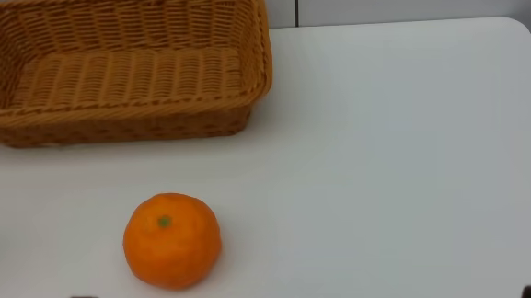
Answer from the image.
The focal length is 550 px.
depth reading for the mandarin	41.1 centimetres
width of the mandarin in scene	7.3 centimetres
